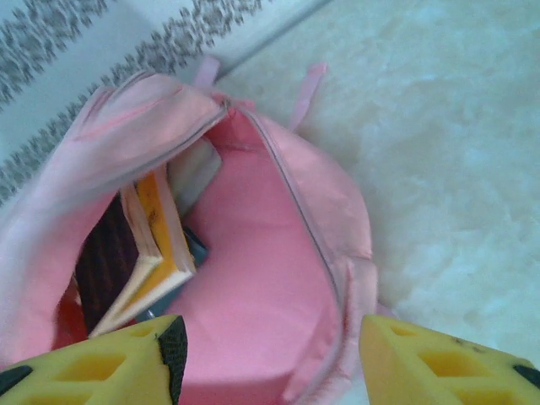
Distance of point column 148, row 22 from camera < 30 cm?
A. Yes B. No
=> B
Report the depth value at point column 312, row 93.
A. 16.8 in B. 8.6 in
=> A
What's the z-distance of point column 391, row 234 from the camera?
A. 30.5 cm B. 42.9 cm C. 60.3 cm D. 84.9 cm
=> A
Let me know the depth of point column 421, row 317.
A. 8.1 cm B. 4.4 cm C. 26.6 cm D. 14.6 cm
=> C
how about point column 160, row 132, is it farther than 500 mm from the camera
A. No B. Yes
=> A
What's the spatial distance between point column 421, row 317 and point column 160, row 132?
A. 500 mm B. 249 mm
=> B
